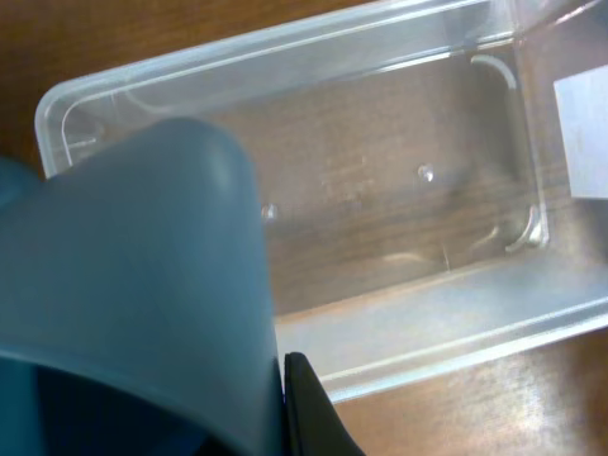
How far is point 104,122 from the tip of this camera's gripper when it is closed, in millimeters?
201

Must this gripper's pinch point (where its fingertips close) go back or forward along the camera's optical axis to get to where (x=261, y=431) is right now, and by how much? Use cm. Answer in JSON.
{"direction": "back", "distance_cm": 3.3}

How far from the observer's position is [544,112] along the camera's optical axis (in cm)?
29.6

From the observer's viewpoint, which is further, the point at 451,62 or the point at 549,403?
the point at 549,403

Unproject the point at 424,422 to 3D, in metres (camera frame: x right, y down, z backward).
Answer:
(0.097, 0.156, -0.334)

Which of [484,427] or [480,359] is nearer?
[480,359]

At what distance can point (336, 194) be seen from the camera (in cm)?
30.4

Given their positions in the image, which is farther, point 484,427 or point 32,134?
point 484,427

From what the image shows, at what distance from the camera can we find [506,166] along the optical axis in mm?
315

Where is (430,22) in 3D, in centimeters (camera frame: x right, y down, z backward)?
(7.1, -11.6, -23.5)

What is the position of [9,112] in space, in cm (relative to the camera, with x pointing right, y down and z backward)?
(-20.3, -8.0, -27.0)

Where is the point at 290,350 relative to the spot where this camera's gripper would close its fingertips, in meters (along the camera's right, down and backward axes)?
(-0.005, 0.059, -0.218)

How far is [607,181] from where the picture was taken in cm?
26.1

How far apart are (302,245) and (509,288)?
16.1 centimetres

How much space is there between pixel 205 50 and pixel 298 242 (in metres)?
0.153

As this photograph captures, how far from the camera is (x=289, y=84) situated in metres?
0.290

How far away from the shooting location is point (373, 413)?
32.8 cm

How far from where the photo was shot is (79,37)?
0.887 ft

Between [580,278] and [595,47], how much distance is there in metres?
0.138

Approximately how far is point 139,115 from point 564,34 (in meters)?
0.272

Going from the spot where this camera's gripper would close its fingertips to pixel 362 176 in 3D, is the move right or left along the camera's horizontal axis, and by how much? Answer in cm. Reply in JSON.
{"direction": "right", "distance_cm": 4.9}

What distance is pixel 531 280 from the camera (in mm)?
296

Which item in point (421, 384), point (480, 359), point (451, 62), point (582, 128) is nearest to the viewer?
point (480, 359)

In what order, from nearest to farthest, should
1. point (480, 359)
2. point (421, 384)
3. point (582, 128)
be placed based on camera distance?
1. point (480, 359)
2. point (582, 128)
3. point (421, 384)

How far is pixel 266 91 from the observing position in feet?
0.949

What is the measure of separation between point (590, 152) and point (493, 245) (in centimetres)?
8.9

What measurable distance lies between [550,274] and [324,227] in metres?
0.158
